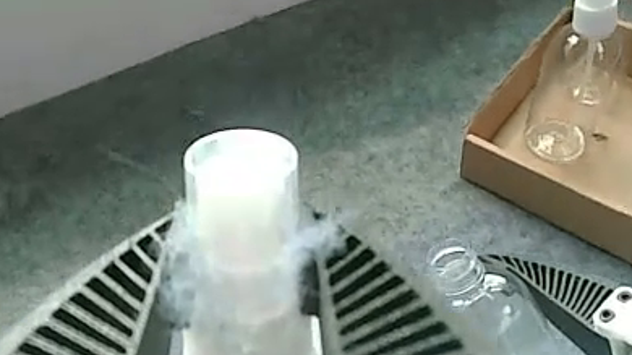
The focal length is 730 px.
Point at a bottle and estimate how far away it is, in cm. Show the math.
Location: (582, 57)
Edges: (547, 49), (618, 70)
Size in the image = sqrt((618 - 547)**2 + (70 - 49)**2) = 74 px
Actual size ~ 4.7 cm
Depth = focal length * actual size / size in the image = 730 * 4.7 / 74 = 46.4 cm
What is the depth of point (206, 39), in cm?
61.1
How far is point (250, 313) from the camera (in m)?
0.12
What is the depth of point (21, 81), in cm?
56.7
